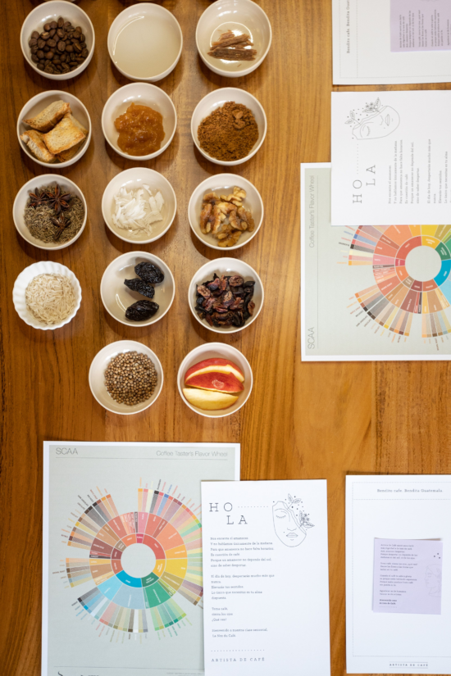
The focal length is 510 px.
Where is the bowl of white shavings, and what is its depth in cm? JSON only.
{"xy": [138, 206], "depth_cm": 54.6}
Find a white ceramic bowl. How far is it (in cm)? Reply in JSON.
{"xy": [226, 189], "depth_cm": 56.3}
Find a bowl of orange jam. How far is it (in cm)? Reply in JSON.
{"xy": [139, 121], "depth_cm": 55.1}
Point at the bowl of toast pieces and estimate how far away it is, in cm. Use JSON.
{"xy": [54, 129], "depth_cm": 54.6}
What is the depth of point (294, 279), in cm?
56.4
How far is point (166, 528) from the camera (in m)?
0.558
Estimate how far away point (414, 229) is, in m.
0.564
